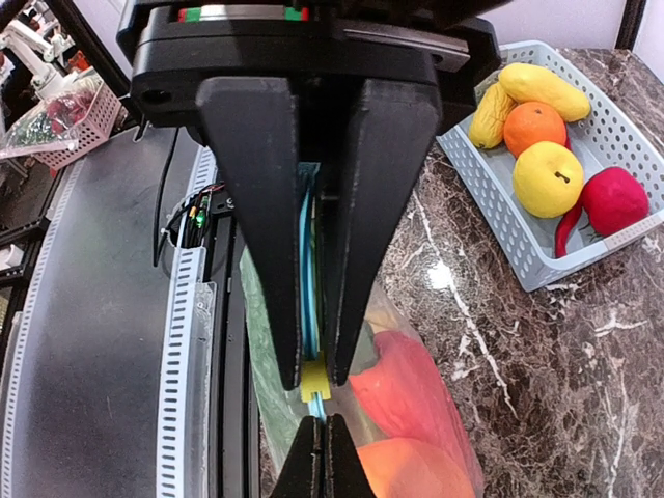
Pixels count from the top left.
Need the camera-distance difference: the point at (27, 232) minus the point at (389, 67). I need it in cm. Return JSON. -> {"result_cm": 49.3}
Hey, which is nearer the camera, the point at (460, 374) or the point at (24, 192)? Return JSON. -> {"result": "point at (460, 374)"}
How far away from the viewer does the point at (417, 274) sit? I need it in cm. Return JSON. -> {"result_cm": 35.2}
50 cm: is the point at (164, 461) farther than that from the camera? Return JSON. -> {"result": false}
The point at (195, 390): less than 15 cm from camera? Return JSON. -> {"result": false}
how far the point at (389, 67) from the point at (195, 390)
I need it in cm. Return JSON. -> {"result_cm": 37.0}
